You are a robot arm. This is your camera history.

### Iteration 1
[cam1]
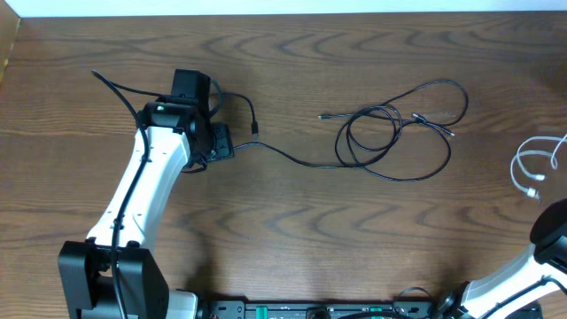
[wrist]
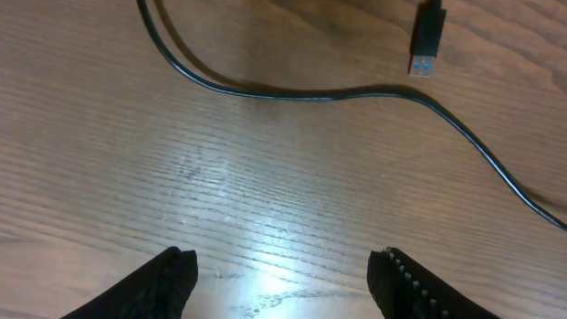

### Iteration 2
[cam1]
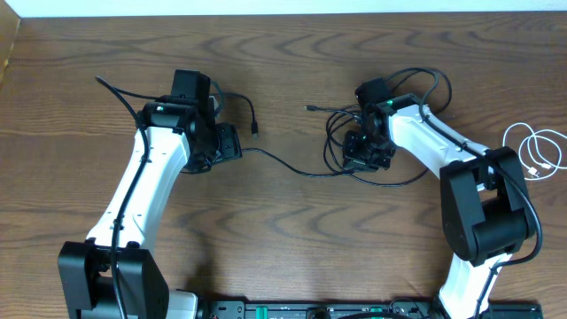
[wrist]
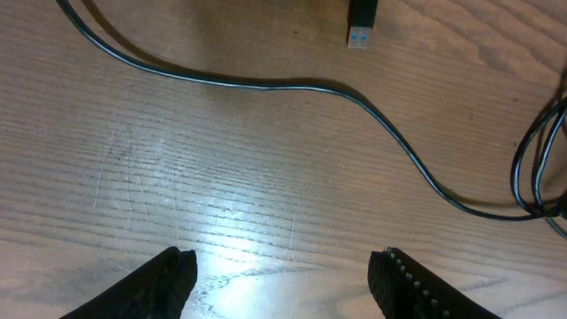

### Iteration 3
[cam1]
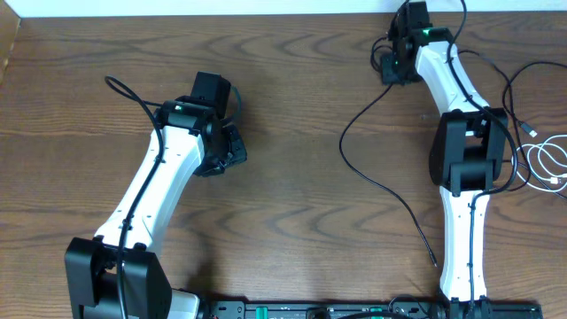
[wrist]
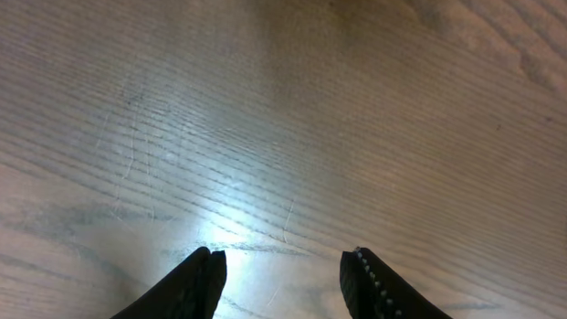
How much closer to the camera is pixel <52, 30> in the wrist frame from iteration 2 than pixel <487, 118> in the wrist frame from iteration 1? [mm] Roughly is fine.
43 millimetres
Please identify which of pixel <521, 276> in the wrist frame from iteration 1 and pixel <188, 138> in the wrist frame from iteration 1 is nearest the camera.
pixel <188, 138> in the wrist frame from iteration 1
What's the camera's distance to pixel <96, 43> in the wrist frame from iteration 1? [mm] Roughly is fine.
approx. 179 millimetres
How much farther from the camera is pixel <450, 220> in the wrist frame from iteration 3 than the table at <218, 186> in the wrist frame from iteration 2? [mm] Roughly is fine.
32 millimetres
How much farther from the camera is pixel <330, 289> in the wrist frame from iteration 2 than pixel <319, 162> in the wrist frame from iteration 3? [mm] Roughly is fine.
43 millimetres
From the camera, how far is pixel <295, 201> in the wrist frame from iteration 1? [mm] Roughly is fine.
approx. 211 millimetres
